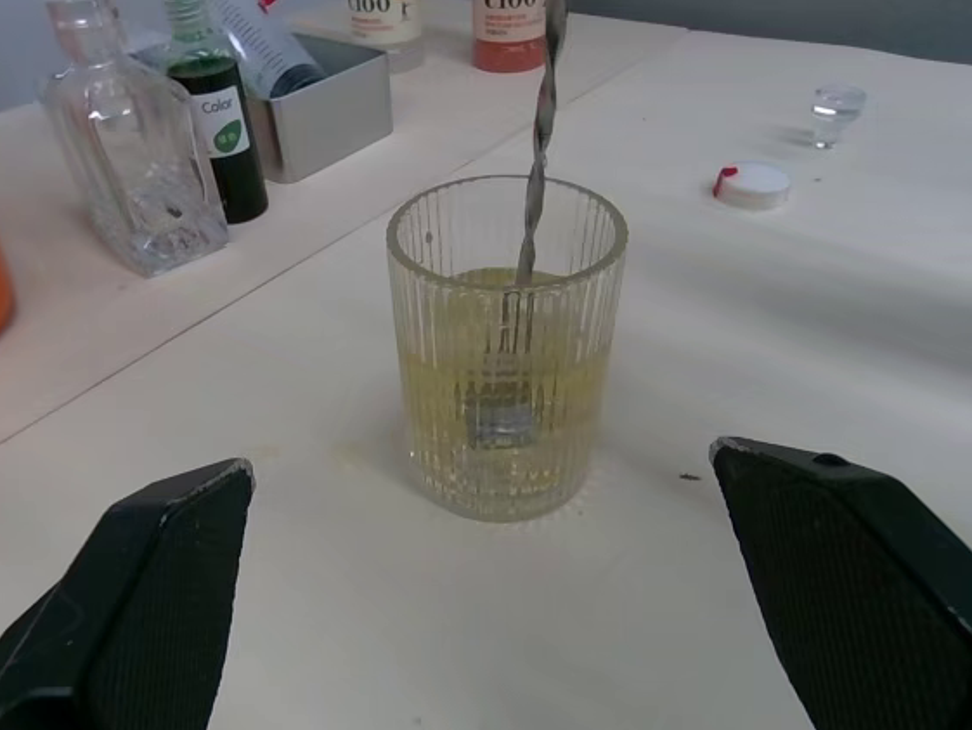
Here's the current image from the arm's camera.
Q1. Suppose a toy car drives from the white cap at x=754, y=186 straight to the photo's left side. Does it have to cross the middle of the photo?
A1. Yes

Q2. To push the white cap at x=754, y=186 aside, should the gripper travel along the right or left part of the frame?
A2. Right

